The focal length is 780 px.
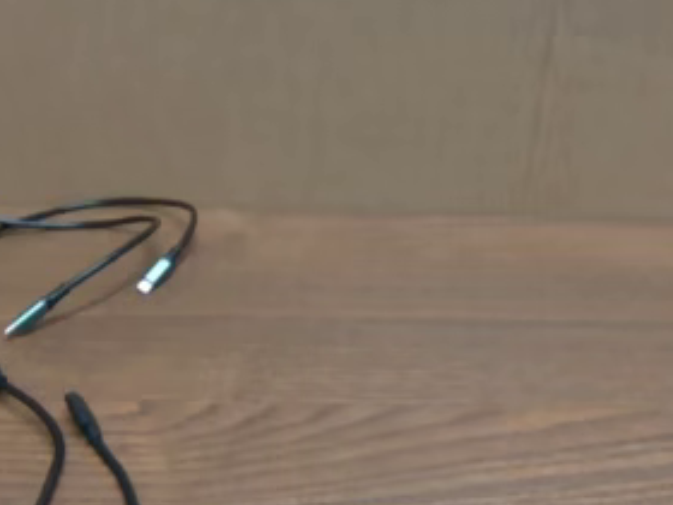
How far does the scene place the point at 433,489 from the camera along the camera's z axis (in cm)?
34.5

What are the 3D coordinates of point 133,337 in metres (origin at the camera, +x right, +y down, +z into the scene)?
(-0.118, 0.050, 0.455)

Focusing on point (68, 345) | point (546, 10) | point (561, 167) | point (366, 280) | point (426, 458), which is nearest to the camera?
point (426, 458)

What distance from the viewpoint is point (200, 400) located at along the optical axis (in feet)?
1.314

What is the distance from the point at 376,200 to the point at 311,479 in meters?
0.317

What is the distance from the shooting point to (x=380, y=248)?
57.1 centimetres

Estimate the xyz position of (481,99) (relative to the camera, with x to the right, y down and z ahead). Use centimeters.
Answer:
(11.0, -11.4, 59.6)

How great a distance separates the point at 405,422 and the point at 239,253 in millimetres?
215

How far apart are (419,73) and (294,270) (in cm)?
17.8

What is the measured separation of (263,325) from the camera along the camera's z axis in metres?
0.469

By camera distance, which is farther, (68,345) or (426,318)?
(426,318)

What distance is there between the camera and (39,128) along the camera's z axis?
608 mm

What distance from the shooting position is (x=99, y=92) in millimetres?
596

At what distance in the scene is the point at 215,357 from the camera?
43.8 cm

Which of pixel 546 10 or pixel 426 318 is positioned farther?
pixel 546 10

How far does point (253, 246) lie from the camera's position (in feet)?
1.871

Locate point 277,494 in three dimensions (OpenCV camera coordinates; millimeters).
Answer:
(-26, 107, 340)

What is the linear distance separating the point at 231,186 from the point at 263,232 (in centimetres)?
5.6

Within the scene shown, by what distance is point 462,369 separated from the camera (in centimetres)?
43.3

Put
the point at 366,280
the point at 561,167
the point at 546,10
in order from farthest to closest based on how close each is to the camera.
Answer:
1. the point at 561,167
2. the point at 546,10
3. the point at 366,280

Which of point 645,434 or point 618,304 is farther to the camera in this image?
point 618,304

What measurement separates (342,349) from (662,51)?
339mm

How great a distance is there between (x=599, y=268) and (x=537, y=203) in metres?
0.096
